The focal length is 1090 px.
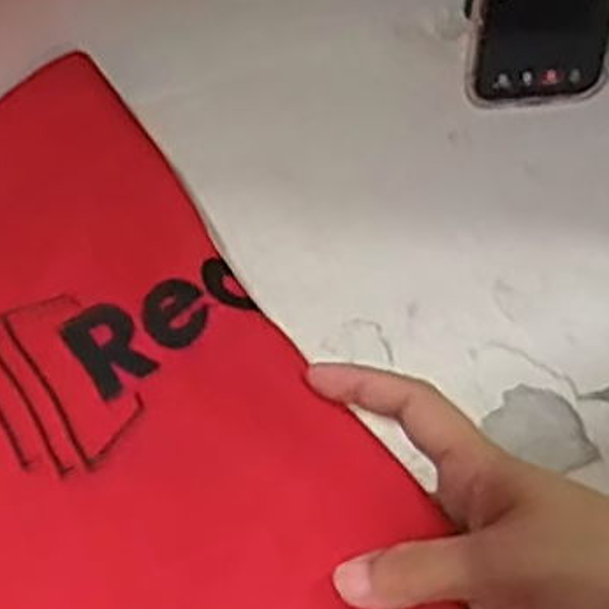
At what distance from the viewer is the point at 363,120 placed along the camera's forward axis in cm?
59.6

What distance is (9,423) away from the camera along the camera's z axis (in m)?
0.422

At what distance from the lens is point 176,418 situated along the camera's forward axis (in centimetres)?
41.7

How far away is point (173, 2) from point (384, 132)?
131 mm

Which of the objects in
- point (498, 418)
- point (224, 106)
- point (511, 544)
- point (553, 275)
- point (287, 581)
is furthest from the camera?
point (224, 106)

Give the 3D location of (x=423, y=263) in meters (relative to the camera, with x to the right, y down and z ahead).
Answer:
(0.056, -0.019, 0.524)

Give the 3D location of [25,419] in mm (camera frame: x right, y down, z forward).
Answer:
(-110, 46, 423)

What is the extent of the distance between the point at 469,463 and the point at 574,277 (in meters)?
0.177

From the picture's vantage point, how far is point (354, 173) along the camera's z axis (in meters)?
0.568

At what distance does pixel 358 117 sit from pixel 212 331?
0.213m

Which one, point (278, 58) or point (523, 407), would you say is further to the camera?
point (278, 58)

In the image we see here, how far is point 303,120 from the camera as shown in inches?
23.21

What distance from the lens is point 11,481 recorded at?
407 millimetres

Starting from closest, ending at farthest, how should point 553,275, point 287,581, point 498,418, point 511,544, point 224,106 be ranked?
1. point 511,544
2. point 287,581
3. point 498,418
4. point 553,275
5. point 224,106

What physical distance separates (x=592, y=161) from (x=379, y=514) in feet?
0.903

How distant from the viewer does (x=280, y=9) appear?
2.037 feet

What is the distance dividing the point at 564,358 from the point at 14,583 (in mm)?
255

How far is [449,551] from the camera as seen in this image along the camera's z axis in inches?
13.65

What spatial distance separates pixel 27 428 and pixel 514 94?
0.329 meters

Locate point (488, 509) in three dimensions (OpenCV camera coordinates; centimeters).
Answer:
(6.0, 6.8, 36.0)

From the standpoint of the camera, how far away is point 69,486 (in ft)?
1.331

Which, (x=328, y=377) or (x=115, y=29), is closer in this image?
(x=328, y=377)

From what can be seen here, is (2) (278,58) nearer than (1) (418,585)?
No
